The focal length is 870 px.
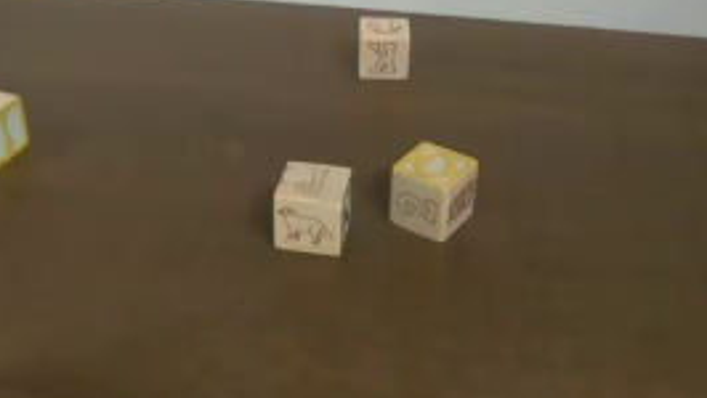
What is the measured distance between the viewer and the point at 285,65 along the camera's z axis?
1.802ft

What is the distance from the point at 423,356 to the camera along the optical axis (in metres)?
0.35

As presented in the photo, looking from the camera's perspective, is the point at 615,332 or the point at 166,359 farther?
the point at 615,332

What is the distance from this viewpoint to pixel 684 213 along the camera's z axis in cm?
43.3

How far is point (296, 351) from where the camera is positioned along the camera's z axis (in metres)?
0.35

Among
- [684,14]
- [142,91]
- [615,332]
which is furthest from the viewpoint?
[684,14]

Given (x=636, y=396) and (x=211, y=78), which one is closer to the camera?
(x=636, y=396)

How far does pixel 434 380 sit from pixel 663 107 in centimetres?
26.9

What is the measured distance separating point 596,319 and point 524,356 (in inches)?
1.58

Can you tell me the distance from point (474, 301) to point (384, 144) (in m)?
0.13

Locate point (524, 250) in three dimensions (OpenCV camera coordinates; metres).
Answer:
(0.078, 0.023, 0.405)

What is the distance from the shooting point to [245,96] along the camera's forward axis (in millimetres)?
515

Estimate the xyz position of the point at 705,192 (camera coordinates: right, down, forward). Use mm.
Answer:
(180, -4, 449)

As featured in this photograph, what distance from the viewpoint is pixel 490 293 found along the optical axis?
14.95 inches

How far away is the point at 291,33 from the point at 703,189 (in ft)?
0.93

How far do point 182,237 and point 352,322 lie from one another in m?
0.09

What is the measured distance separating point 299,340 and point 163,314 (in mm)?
58

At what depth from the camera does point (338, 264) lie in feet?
1.29

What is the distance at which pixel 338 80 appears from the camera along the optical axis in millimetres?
534

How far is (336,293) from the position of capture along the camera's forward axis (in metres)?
0.38

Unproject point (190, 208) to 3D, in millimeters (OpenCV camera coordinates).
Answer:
(-80, 4, 423)

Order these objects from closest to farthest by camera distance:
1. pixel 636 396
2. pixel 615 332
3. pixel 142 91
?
pixel 636 396, pixel 615 332, pixel 142 91

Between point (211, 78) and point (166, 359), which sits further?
point (211, 78)
